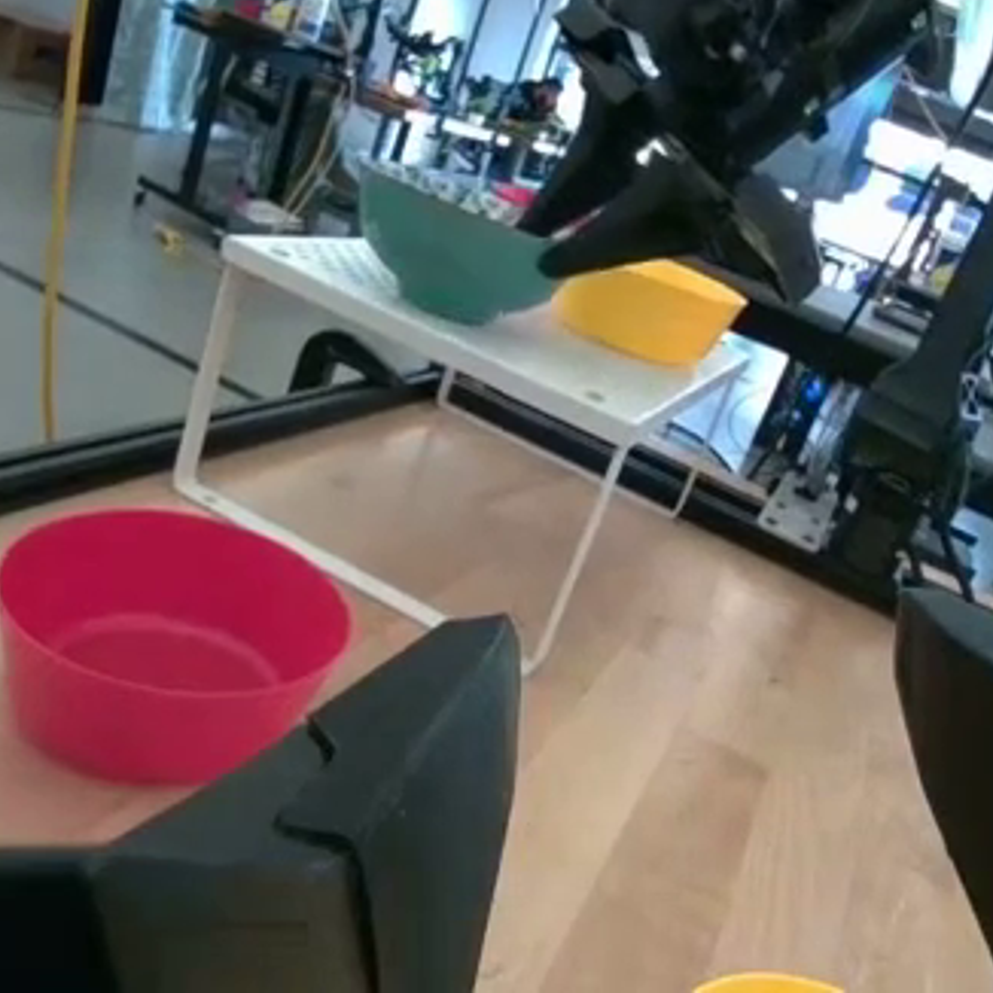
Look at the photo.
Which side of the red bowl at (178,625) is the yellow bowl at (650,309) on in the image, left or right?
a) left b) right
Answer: b)
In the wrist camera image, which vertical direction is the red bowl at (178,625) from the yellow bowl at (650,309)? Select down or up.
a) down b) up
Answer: a)
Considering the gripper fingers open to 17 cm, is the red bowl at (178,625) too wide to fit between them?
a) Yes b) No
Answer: b)
